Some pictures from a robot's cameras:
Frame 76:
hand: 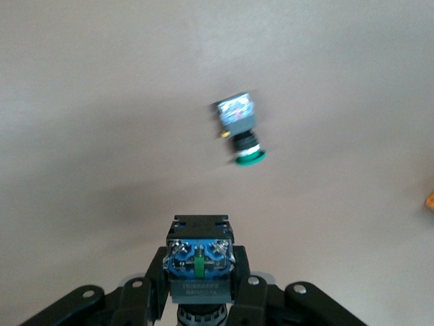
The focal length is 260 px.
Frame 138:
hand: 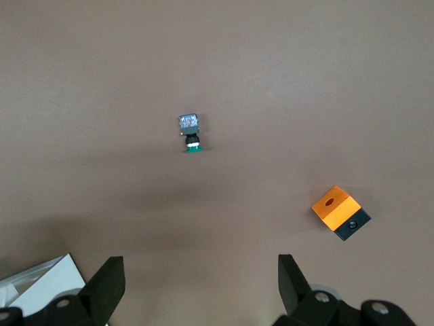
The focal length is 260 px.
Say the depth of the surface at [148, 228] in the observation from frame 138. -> 61.6 centimetres
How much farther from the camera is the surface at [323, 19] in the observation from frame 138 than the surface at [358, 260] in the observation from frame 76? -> 9.8 centimetres
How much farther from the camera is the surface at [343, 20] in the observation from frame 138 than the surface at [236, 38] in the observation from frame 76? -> 21.8 centimetres
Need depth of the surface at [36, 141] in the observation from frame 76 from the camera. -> 28.9 centimetres
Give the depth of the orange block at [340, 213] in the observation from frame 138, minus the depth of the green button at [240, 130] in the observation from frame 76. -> 22.0 centimetres
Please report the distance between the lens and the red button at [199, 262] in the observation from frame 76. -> 13.3 centimetres
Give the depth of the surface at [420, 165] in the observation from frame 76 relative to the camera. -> 36.7 centimetres
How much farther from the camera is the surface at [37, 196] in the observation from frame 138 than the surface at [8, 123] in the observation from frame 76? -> 33.5 centimetres
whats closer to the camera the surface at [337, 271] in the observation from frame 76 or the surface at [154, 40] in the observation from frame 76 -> The surface at [154, 40] in the observation from frame 76
